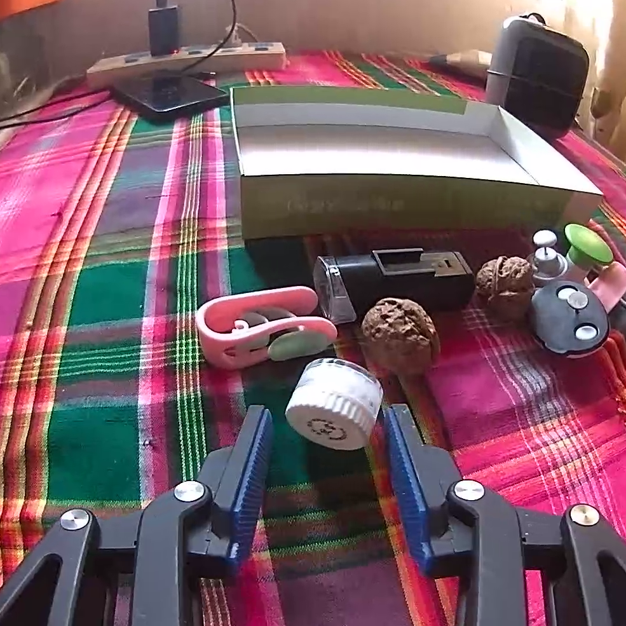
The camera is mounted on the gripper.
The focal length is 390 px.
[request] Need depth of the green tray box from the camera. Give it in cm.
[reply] 19.0 cm.
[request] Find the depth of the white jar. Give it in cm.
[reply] 10.8 cm.
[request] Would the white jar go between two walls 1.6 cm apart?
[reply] No.
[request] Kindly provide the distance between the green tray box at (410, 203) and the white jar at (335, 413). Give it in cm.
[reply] 12.4 cm.
